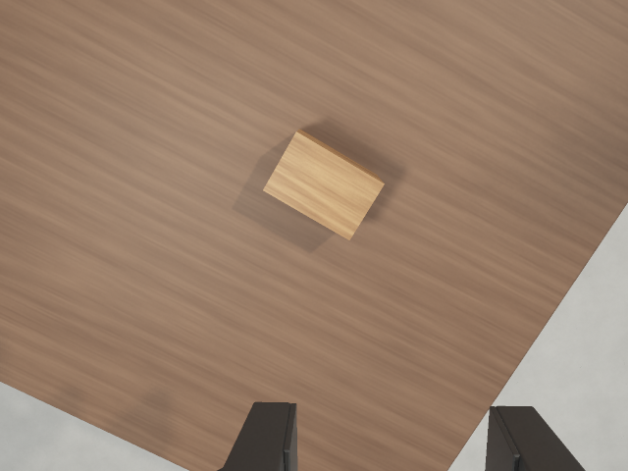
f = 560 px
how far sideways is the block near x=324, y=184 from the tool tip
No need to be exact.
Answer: Left by 2 cm.
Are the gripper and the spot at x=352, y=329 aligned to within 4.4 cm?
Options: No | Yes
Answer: No
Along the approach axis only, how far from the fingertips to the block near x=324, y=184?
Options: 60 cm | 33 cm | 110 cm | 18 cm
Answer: 18 cm
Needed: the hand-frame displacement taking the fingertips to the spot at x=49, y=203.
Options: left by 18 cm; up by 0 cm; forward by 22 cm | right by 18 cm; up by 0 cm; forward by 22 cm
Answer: left by 18 cm; up by 0 cm; forward by 22 cm
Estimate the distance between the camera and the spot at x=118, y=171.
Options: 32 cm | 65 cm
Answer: 32 cm
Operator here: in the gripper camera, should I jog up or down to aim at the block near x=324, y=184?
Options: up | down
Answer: up
